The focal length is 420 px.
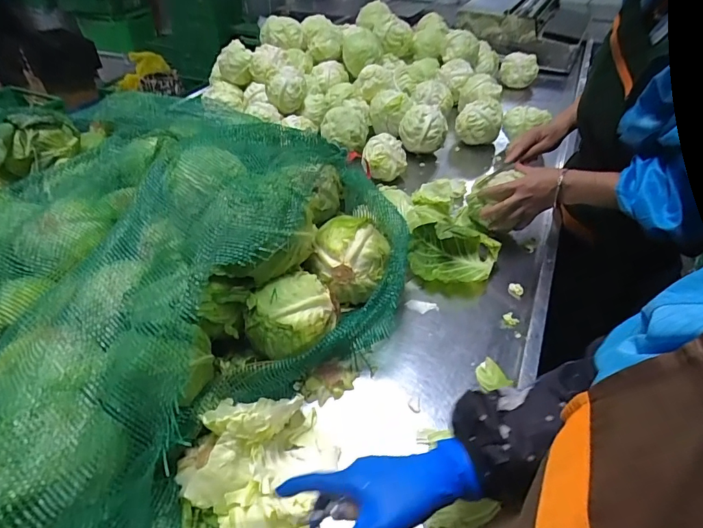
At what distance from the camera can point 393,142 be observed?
3.295ft

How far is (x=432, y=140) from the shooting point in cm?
108.1

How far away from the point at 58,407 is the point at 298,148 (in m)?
0.531

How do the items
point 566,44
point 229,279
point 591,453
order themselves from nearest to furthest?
point 591,453
point 229,279
point 566,44

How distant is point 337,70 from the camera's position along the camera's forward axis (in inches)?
53.76

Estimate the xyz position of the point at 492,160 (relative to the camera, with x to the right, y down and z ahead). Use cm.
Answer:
(38.2, -27.8, 113.7)

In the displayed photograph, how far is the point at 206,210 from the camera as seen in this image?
53.9 cm

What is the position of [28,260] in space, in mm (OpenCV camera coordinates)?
(-448, -5, 584)

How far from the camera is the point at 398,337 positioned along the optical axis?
66.8cm

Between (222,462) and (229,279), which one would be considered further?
(229,279)

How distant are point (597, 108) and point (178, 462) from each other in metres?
0.834

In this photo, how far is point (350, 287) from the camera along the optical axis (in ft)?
2.085

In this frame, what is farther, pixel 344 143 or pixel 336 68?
pixel 336 68

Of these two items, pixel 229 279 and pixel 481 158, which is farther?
pixel 481 158

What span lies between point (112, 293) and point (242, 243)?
0.179 meters

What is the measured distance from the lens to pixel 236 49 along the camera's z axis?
4.271ft

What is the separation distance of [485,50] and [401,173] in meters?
0.741

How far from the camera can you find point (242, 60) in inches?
51.64

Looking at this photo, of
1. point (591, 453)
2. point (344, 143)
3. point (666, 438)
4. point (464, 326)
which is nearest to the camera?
point (666, 438)

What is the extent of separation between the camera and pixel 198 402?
0.536 metres

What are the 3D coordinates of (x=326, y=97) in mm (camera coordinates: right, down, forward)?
(-77, -514, 1297)

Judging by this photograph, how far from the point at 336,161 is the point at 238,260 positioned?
0.391 meters

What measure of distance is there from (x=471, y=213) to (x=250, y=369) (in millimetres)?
517
